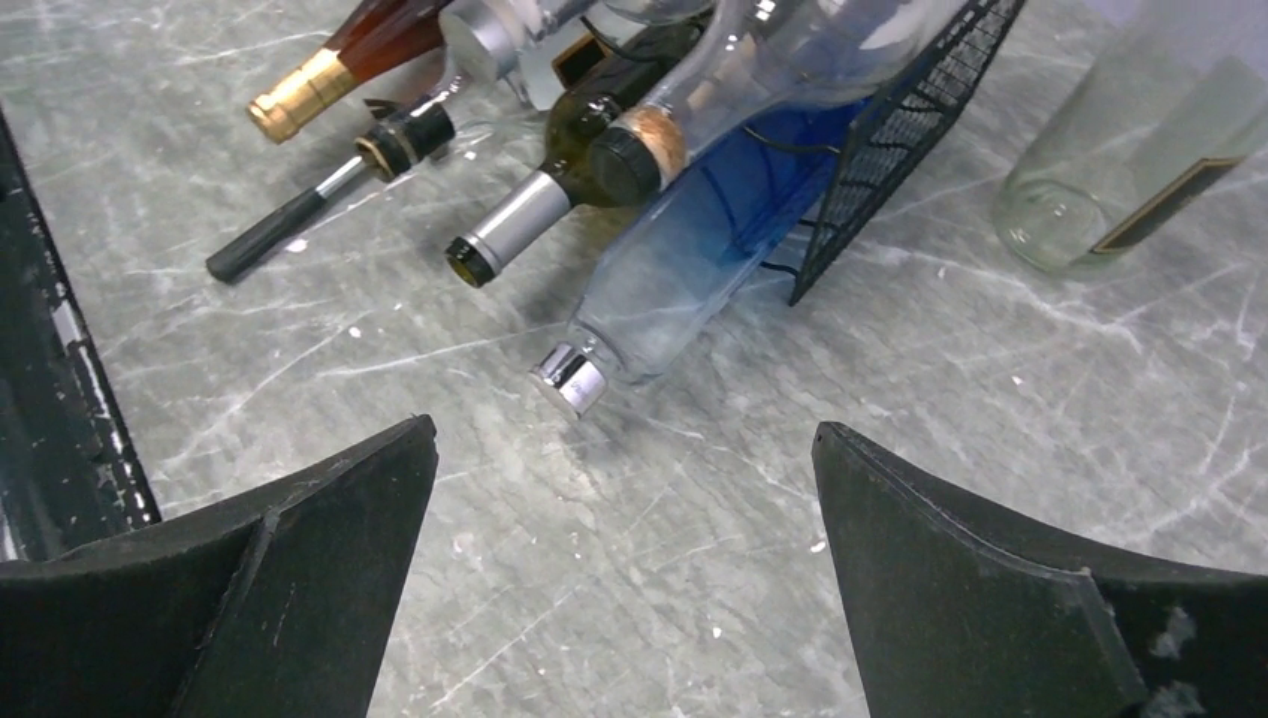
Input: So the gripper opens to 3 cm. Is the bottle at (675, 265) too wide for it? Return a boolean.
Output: true
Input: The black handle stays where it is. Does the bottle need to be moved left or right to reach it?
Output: left
